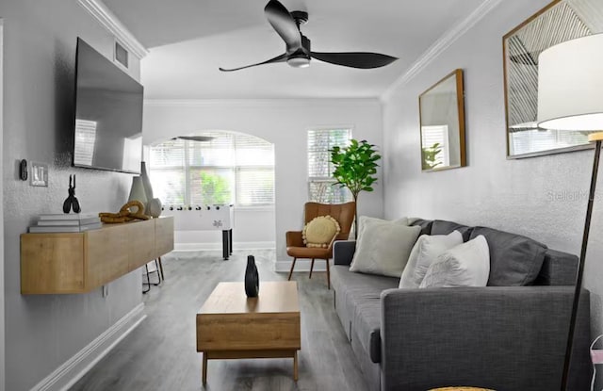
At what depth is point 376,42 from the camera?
4219mm

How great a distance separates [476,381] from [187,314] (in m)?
2.91

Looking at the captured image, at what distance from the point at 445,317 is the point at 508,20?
6.60 feet

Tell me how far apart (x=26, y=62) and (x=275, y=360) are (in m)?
2.34

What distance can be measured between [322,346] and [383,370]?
1315 millimetres

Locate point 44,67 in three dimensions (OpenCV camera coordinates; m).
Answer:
(-1.46, -0.73, 2.59)

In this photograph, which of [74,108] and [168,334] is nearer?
[74,108]

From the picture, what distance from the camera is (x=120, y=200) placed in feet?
12.6

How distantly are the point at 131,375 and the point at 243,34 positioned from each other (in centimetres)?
277

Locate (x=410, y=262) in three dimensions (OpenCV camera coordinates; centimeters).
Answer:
(71, 44, 299)

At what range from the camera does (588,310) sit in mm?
2115

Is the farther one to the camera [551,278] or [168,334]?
[168,334]

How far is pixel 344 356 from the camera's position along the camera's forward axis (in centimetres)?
315

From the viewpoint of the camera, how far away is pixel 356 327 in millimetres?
2686

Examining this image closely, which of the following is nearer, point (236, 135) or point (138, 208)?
point (138, 208)

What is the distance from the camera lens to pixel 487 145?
3.29 m

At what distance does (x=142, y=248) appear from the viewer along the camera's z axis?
337 cm

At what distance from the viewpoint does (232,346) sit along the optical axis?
2.70 meters

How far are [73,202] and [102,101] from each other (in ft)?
2.46

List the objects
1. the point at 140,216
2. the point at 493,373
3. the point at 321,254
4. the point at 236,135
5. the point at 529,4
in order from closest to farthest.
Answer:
1. the point at 493,373
2. the point at 529,4
3. the point at 140,216
4. the point at 321,254
5. the point at 236,135

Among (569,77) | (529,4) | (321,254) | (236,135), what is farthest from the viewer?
(236,135)

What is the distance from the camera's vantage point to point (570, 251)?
2.36 m

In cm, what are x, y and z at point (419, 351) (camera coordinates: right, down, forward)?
(54, 71, 207)
